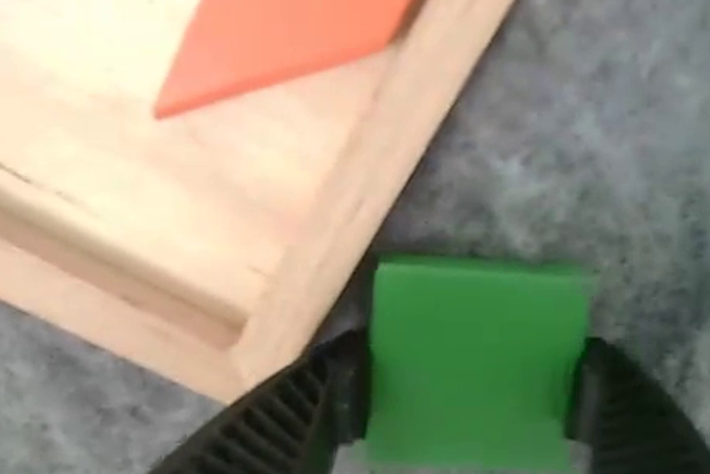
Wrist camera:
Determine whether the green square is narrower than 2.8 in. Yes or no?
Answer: yes
